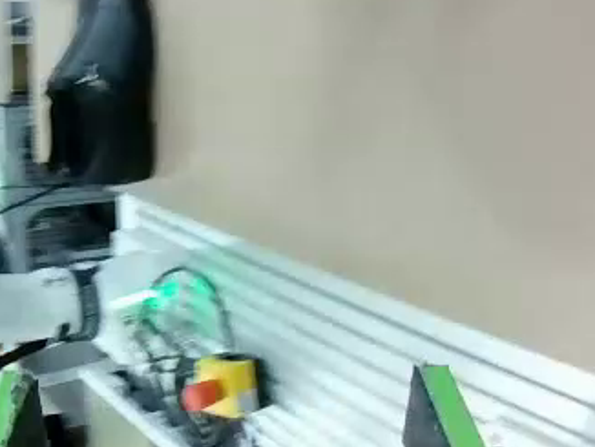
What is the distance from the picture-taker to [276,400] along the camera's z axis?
2.831 feet

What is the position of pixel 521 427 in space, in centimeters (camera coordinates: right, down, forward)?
(20.6, 18.3, 55.9)

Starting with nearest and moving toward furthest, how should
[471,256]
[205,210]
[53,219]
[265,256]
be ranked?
[471,256]
[205,210]
[265,256]
[53,219]

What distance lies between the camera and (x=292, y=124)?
21.90 inches

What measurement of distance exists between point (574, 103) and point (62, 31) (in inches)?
33.06

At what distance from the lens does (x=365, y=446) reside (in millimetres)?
734

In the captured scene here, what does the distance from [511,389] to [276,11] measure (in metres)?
0.393

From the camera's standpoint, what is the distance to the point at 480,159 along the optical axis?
412 millimetres

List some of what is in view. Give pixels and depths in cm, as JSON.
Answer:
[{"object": "emergency-stop button", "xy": [219, 391], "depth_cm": 84.4}]

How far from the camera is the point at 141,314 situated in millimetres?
1037

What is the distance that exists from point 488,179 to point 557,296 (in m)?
0.086

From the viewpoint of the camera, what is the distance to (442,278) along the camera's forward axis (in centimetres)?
44.6

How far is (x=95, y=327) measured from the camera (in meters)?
1.021

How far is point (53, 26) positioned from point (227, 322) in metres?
0.558

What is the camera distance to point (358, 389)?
73.6cm

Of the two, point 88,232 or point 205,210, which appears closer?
point 205,210

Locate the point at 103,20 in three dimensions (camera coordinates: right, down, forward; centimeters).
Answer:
(-22.3, -23.8, 72.5)

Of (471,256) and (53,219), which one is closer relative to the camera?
(471,256)
